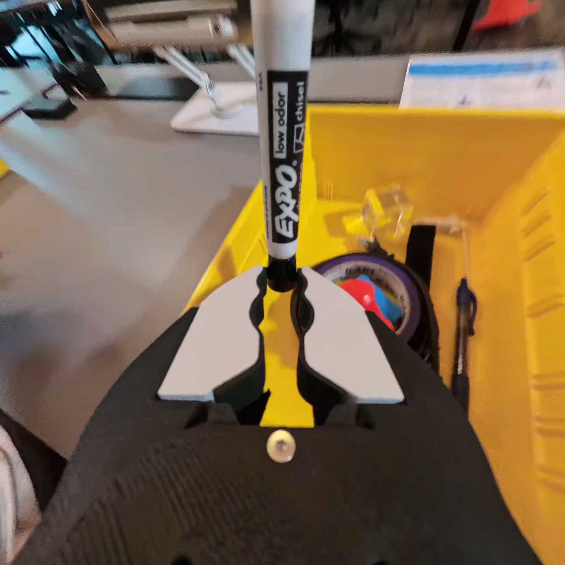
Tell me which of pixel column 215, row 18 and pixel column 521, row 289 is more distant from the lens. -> pixel column 215, row 18
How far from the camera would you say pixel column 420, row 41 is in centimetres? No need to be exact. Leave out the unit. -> 198
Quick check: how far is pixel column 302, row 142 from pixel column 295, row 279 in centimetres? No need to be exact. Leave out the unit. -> 7
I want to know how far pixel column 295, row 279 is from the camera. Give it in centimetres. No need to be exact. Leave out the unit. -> 14
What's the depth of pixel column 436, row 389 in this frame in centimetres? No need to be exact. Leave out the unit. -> 7
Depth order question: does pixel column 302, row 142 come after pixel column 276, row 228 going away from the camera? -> No.
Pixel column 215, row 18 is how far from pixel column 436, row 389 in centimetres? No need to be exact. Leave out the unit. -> 42
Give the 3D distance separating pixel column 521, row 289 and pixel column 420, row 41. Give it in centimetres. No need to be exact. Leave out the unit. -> 289
